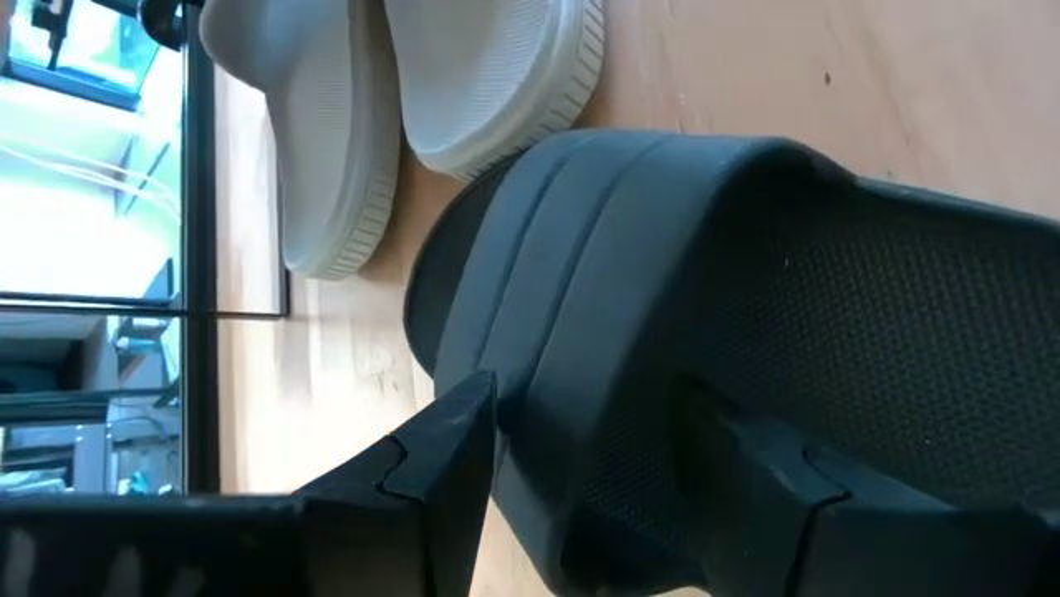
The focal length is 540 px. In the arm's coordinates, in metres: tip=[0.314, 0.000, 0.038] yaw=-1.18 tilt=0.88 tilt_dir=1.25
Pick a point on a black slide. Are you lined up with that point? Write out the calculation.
Black slide: at (756, 322)
Where the gripper would land if lowered straight down: (584, 397)
Gap right in the image: about 0.027 m
Gap up in the image: about 0.015 m
Image right, in the arm's axes = (cos(yaw), sin(yaw)) = (cos(-1.18), sin(-1.18)) = (0.381, -0.925)
Image up, in the arm's axes = (-sin(yaw), cos(yaw)) = (0.925, 0.381)
Move = gap right * image right + gap up * image up = 0.027 * (0.381, -0.925) + 0.015 * (0.925, 0.381) = (0.024, -0.019) m
Goal = tip + move = (0.314, 0.000) + (0.024, -0.019) = (0.338, -0.019) m
Distance to move = sqrt(0.024^2 + (-0.019)^2) = 0.031 m
Lined up (within 0.02 m)? 0.031 >= 0.02, so no
